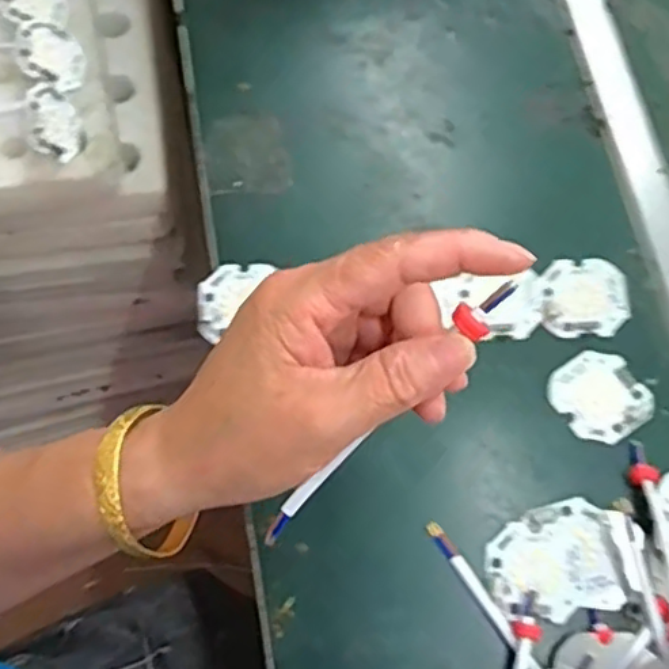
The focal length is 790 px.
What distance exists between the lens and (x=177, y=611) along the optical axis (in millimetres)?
525

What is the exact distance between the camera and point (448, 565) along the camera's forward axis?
39.4 cm

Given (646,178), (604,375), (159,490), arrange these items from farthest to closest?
(646,178) > (604,375) > (159,490)

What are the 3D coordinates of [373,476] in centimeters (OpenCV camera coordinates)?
(2.1, 7.4, 41.0)

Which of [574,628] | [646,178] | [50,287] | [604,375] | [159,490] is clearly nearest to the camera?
[159,490]

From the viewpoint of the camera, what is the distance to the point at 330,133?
0.490 metres

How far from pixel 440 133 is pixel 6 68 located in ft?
0.995

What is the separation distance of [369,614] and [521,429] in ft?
0.408

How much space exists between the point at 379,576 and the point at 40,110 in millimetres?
353

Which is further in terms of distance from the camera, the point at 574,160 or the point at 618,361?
the point at 574,160

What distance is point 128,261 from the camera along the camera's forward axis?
0.642 metres

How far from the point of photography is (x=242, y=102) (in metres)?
0.493

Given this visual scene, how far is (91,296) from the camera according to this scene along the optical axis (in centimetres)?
67.1

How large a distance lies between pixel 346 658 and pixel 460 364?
19.3 centimetres

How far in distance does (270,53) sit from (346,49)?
0.048 meters

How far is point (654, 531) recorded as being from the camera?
1.271 ft

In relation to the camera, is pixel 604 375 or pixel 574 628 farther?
pixel 604 375

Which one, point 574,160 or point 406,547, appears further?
point 574,160

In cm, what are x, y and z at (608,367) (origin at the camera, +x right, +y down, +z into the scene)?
(15.1, 1.8, 43.4)

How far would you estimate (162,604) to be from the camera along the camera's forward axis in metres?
0.531

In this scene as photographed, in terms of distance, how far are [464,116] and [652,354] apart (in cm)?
18.5

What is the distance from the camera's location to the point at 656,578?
1.252 feet

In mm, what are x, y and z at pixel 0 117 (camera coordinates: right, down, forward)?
(-221, -144, 529)
